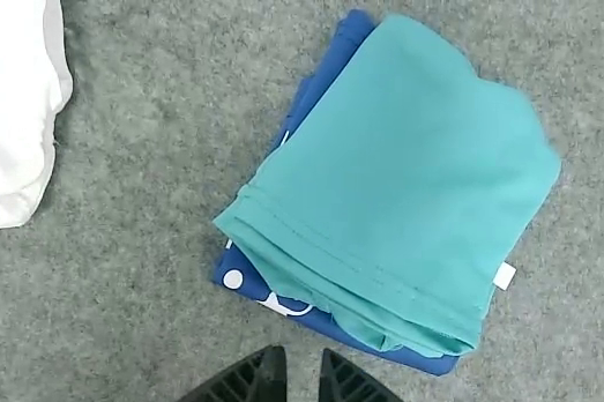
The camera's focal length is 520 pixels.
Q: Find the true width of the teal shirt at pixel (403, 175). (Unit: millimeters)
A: 142 mm.
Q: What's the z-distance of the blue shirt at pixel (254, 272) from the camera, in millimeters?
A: 274 mm.
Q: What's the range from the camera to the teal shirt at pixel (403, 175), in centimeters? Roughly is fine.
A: 28 cm.
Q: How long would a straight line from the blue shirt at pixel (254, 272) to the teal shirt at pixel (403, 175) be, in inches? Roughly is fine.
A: 4 in.
